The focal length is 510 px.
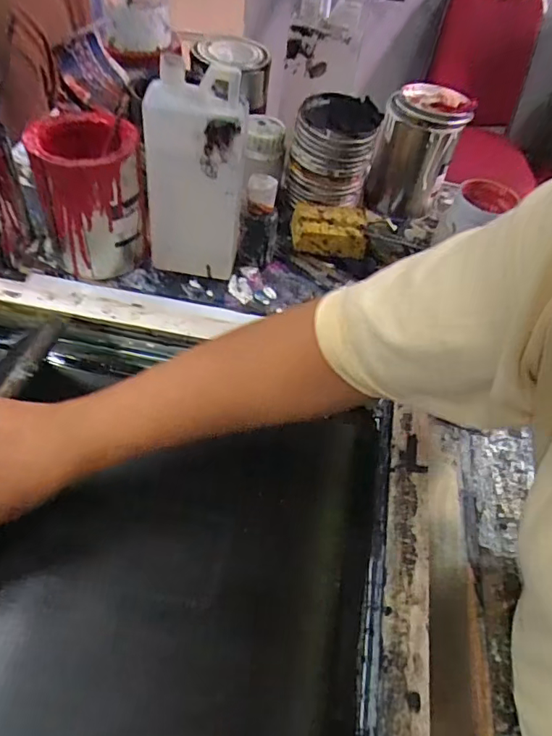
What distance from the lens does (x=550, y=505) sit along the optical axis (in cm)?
28.1

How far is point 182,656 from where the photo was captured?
37.7cm

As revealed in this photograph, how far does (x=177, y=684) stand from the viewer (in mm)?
363

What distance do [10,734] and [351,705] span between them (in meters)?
0.226

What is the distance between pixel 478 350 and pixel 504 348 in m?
0.018

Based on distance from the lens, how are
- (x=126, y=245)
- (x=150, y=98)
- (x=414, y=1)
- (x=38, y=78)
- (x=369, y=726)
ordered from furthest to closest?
(x=414, y=1), (x=38, y=78), (x=126, y=245), (x=150, y=98), (x=369, y=726)

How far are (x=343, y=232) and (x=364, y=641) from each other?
464mm

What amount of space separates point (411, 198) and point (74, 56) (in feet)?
1.560

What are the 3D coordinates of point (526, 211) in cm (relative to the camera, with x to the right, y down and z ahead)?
(13.0, -8.2, 26.6)

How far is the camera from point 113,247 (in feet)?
1.870

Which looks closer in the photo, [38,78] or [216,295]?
[216,295]

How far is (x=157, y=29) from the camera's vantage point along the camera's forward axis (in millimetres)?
661

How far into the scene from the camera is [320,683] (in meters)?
0.368

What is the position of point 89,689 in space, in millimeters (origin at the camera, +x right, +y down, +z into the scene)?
(-129, 223, 355)

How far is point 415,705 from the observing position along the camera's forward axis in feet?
1.047

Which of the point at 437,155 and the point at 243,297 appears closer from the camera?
the point at 243,297

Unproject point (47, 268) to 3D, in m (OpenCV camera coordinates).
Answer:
(-0.269, -0.117, 0.601)

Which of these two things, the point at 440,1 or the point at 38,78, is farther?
the point at 440,1

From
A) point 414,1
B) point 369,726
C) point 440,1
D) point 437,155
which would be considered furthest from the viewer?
point 440,1

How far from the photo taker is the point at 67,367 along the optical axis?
1.692 feet

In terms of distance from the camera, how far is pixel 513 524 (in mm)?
471

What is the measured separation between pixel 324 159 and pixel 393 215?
18.3 centimetres

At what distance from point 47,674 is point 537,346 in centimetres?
38.1
